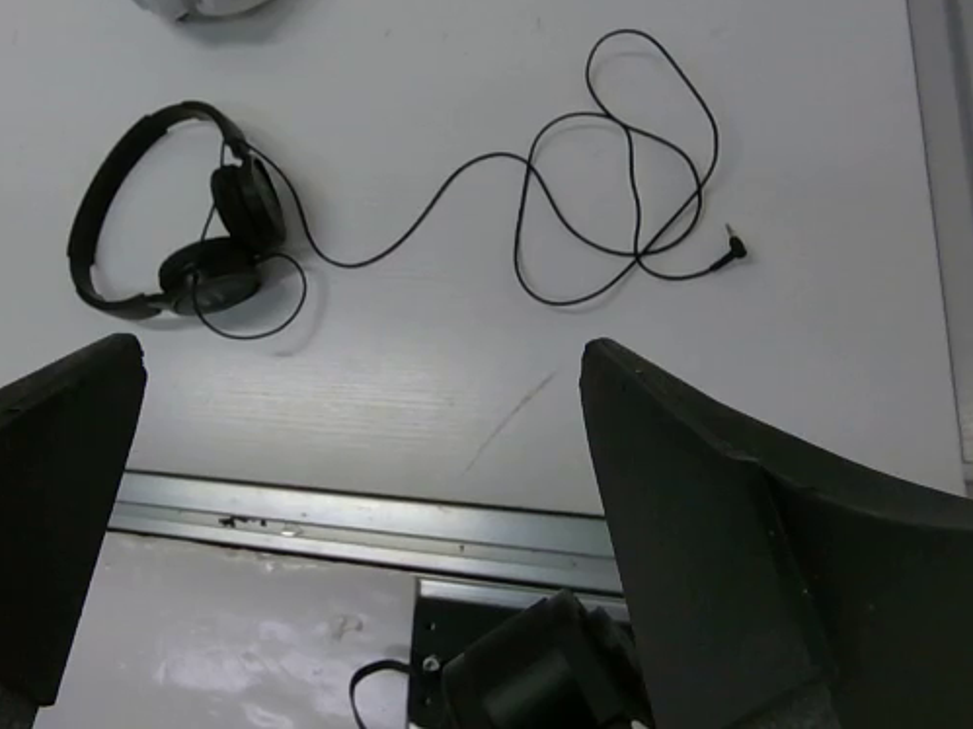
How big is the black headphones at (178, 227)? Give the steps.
True size ≈ 15.8 cm
Edges: (134, 318), (231, 122)
Size in the image = √((231 - 134)² + (318 - 122)²) = 219 px
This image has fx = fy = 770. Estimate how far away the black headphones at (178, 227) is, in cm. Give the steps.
Depth = focal length · true size / size in the image = 770 · 15.8 / 219 = 55.6 cm
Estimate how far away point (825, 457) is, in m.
0.09
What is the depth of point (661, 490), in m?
0.10
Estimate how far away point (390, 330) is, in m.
0.52
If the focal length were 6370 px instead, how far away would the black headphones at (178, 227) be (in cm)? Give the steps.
Depth = focal length · true size / size in the image = 6370 · 15.8 / 219 = 459.6 cm
